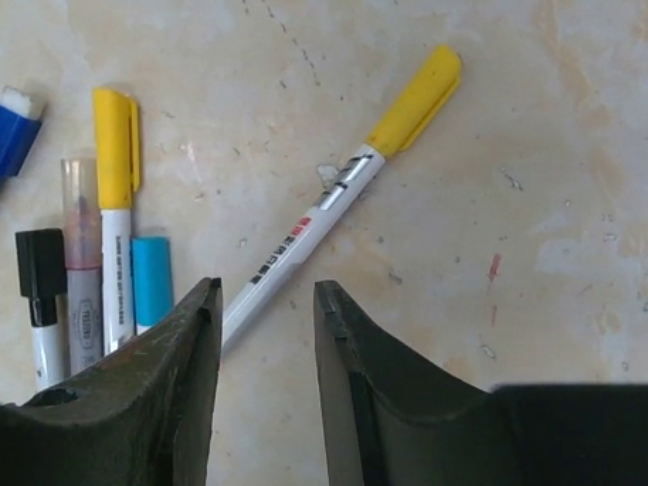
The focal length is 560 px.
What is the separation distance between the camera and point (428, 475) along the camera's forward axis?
0.05 metres

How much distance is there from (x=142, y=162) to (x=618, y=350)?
0.18 m

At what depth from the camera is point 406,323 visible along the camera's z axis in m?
0.20

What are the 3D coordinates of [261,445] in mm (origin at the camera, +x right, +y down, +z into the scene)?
(-23, 74, 206)

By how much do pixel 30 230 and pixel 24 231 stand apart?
13mm

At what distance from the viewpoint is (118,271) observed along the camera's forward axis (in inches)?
7.40

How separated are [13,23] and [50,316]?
0.11 m

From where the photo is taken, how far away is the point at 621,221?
0.668 ft

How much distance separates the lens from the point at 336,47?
0.637 feet

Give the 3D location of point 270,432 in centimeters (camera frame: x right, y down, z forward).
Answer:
(-2.0, 6.9, 20.6)

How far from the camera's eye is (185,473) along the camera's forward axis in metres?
0.09

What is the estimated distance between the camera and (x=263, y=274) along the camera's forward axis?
19.1cm

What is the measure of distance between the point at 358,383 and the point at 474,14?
15.9 cm

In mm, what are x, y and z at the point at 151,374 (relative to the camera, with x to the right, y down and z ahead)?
(-26, 20, 83)

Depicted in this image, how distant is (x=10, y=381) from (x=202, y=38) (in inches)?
5.69

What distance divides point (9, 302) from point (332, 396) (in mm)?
149

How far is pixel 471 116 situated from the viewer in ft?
0.65

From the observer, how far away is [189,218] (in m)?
0.20
